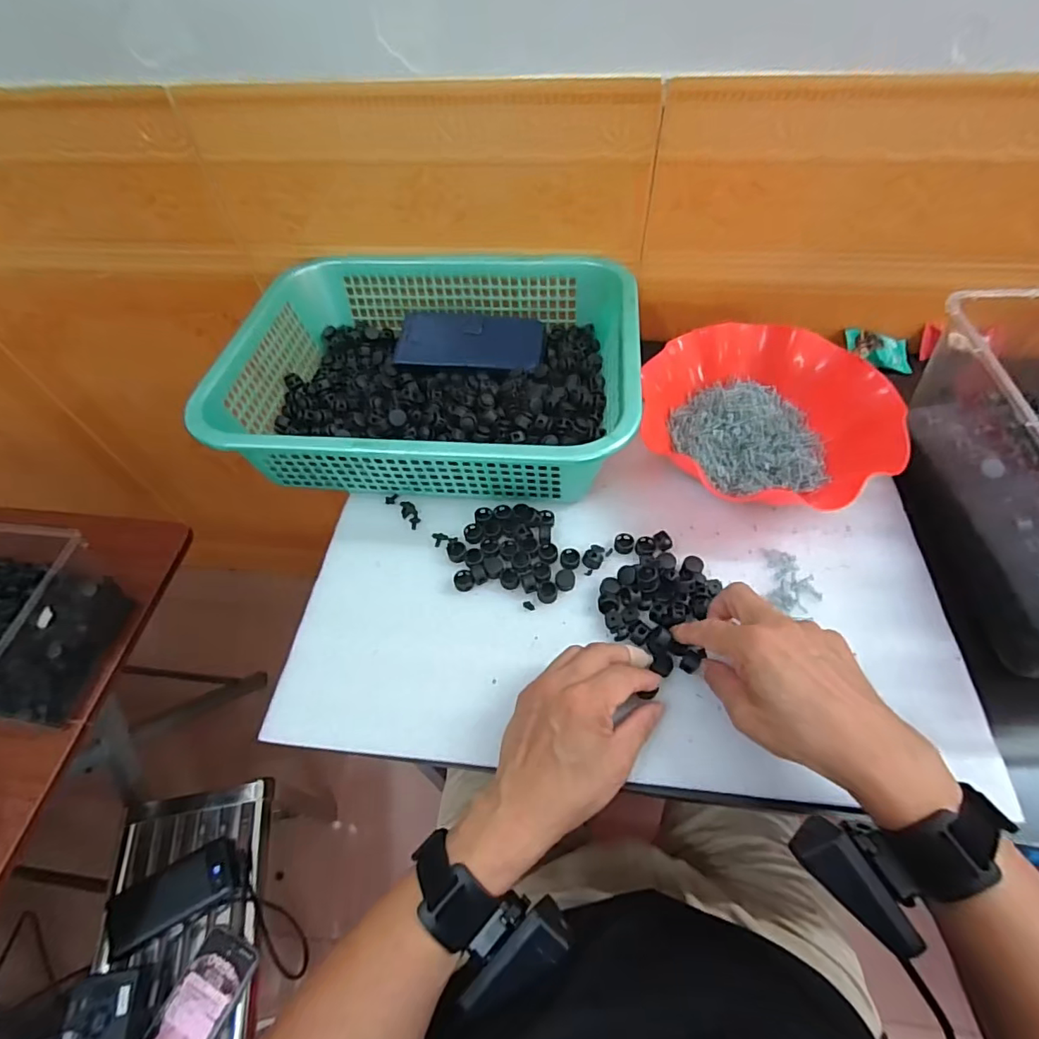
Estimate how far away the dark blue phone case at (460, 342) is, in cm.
57.9
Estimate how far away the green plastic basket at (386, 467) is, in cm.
53.7
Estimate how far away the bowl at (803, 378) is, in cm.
51.2
